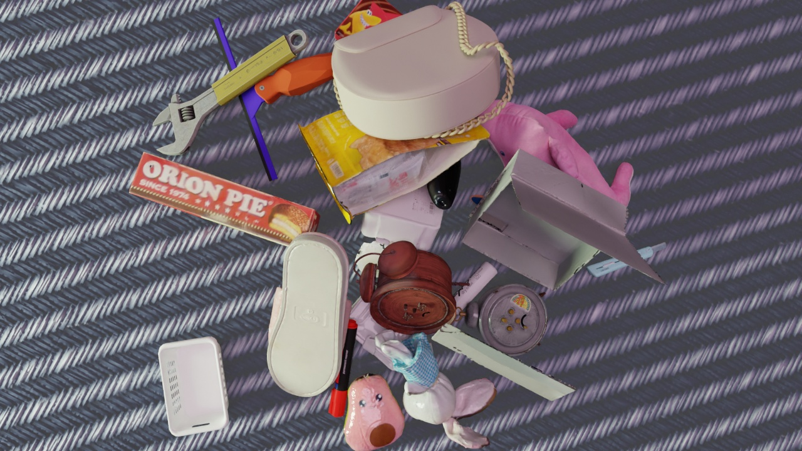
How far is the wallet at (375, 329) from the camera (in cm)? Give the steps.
Opposite edges: (355, 300), (404, 340)
Physical size across the line of sight: about 9.2 cm
Size in pixels = sqrt((404 - 355)^2 + (340 - 300)^2) = 63 px
Focal length: about 570 px
Depth = focal length * physical size / size in pixels = 570 * 9.2 / 63 = 83.2 cm
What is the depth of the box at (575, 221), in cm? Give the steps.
Opposite edges: (488, 189), (663, 282)
Physical size across the line of sight: about 23.7 cm
Size in pixels = sqrt((663 - 488)^2 + (282 - 189)^2) = 198 px
Depth = focal length * physical size / size in pixels = 570 * 23.7 / 198 = 68.2 cm
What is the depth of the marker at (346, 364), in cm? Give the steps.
Opposite edges: (351, 319), (335, 417)
Physical size across the line of sight: about 14.3 cm
Size in pixels = sqrt((351 - 335)^2 + (417 - 319)^2) = 99 px
Depth = focal length * physical size / size in pixels = 570 * 14.3 / 99 = 82.3 cm
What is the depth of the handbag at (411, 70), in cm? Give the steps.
Opposite edges: (332, 70), (513, 70)
Physical size across the line of sight: about 23.4 cm
Size in pixels = 513 - 332 = 181 px
Depth = focal length * physical size / size in pixels = 570 * 23.4 / 181 = 73.7 cm
